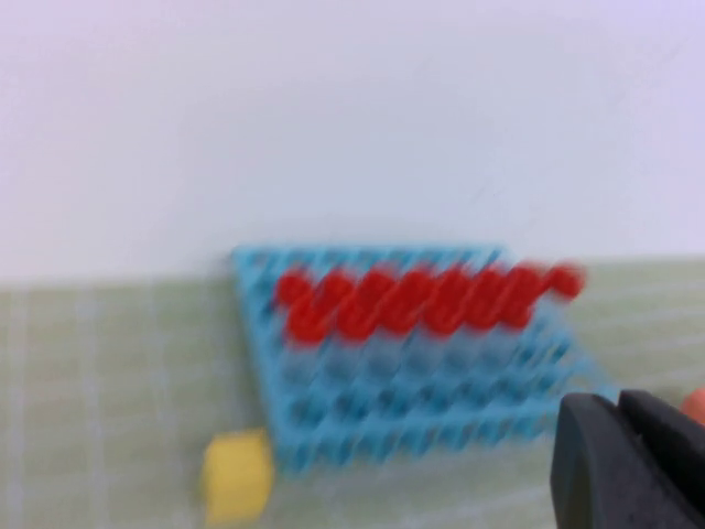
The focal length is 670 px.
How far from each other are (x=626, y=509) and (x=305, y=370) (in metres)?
0.40

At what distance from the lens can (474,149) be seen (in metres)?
0.57

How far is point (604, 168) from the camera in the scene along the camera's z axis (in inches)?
25.24

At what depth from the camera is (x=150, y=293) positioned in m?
0.59

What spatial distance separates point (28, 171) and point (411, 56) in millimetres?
294

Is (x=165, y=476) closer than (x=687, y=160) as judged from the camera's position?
Yes

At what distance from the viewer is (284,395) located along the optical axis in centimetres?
45.4

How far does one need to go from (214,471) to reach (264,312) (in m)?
0.14

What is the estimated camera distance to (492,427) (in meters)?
0.48

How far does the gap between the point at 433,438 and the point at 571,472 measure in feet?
1.23

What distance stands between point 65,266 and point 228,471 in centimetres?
24.5

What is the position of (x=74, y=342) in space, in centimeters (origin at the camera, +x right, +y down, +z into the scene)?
(-21.7, 5.2, 52.3)

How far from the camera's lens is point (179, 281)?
599 millimetres

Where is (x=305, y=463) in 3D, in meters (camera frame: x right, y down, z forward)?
(-0.032, 0.123, 0.437)

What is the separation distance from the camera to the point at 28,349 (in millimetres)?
507

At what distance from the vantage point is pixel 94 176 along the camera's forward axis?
0.51 m

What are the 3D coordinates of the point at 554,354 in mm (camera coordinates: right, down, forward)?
(156, 62, 524)

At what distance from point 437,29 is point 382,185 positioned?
0.14 m

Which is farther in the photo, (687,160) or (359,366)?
(687,160)

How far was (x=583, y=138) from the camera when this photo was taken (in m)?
0.61

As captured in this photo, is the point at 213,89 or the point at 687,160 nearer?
the point at 213,89
